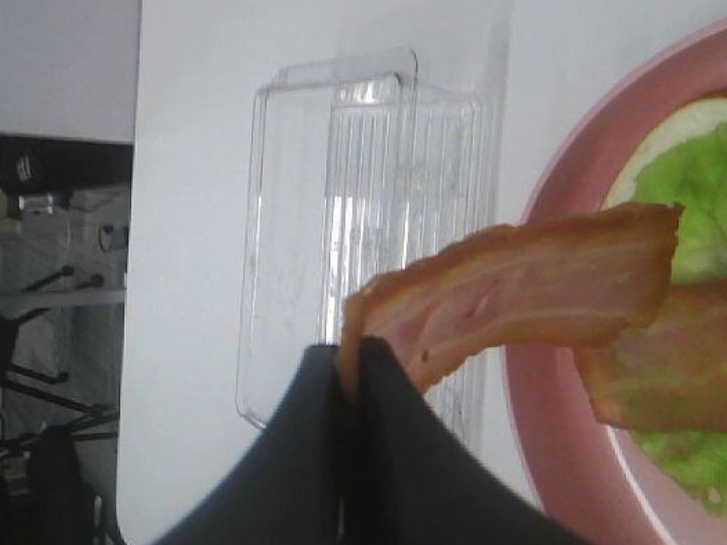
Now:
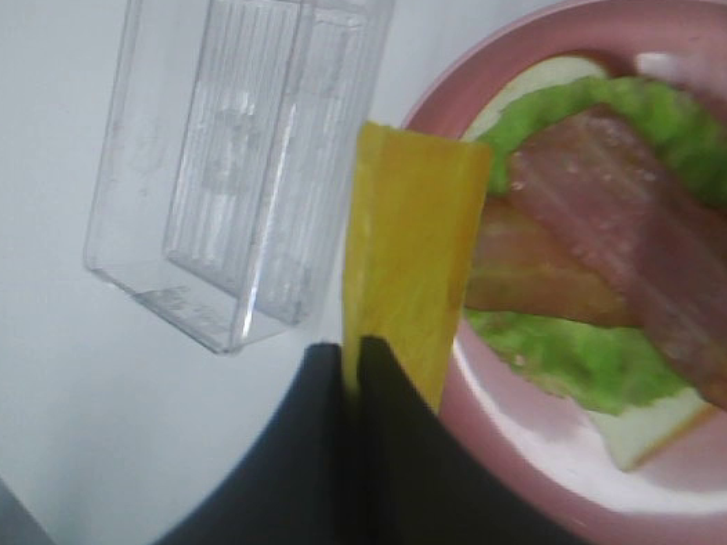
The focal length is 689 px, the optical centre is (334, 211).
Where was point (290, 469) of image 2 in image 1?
on the gripper
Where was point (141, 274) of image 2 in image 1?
hidden
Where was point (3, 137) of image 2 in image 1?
[177, 283]
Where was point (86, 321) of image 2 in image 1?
hidden
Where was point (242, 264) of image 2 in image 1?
hidden
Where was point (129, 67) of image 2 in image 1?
[259, 199]
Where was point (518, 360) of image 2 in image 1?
[714, 495]
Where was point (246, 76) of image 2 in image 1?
[370, 189]
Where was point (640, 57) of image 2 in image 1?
out of view
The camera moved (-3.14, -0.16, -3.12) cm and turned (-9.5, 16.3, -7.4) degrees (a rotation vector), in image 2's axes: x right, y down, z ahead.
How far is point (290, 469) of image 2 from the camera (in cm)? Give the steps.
Match in image 1: it moves with the camera, so can't triangulate
Estimated depth: about 7.9 cm
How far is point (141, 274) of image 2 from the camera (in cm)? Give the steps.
Match in image 1: hidden, so can't triangulate
Estimated depth: about 42.4 cm
